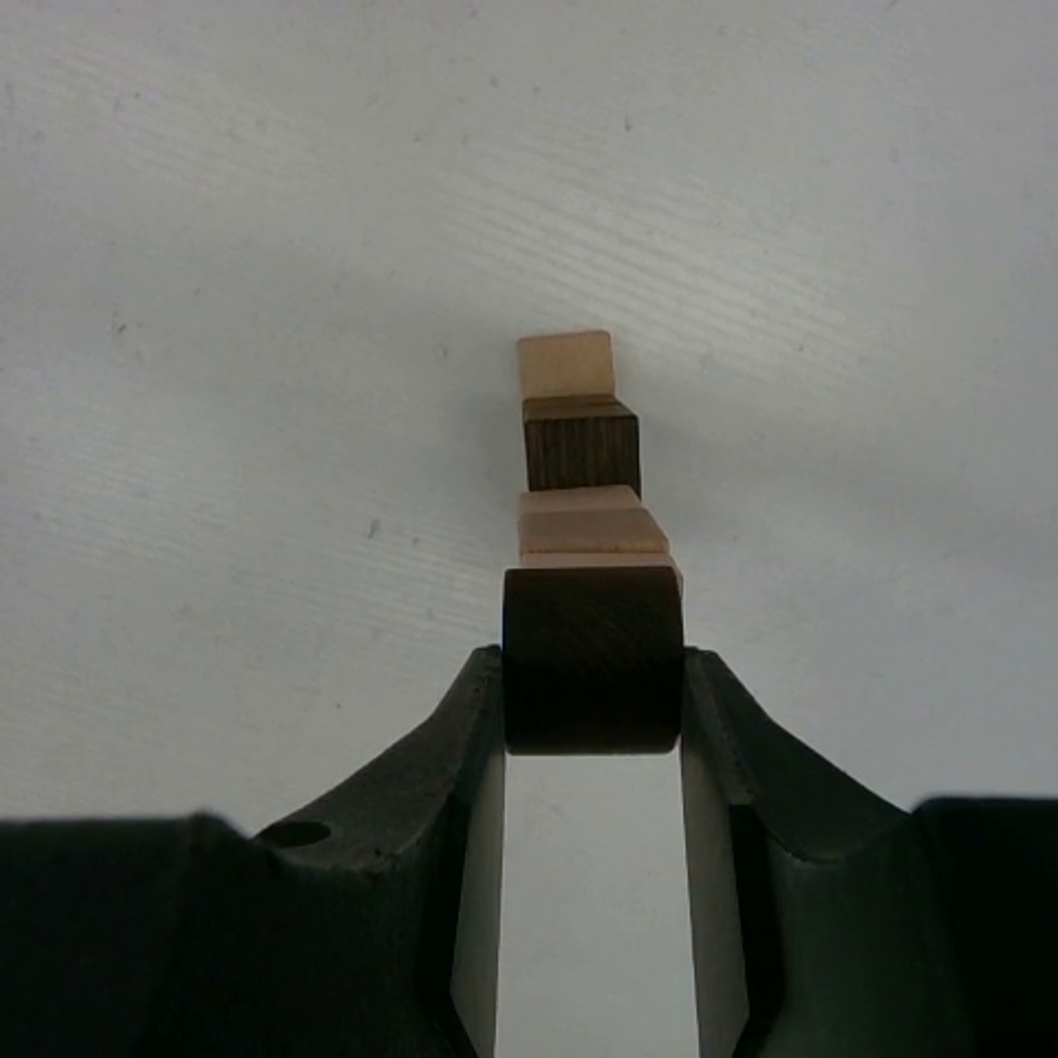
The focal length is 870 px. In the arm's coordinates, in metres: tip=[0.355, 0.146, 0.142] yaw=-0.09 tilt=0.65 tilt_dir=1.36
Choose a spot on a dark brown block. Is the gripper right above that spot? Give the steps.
Dark brown block: at (591, 657)
Spot straight below the gripper: (604, 647)
Gap right in the picture ~ -0.003 m
Gap up in the picture ~ 0.001 m
Picture right, in the arm's axes = (cos(yaw), sin(yaw)) = (cos(-0.09), sin(-0.09)) = (0.996, -0.090)
Picture up, in the arm's axes = (-sin(yaw), cos(yaw)) = (0.090, 0.996)
Move = gap right * picture right + gap up * picture up = -0.003 * (0.996, -0.090) + 0.001 * (0.090, 0.996) = (-0.003, 0.001) m
Goal = tip + move = (0.355, 0.146) + (-0.003, 0.001) = (0.352, 0.147) m
Distance to move = sqrt((-0.003)**2 + 0.001**2) = 0.003 m
Lined up (within 0.02 m)? 0.003 < 0.02, so yes
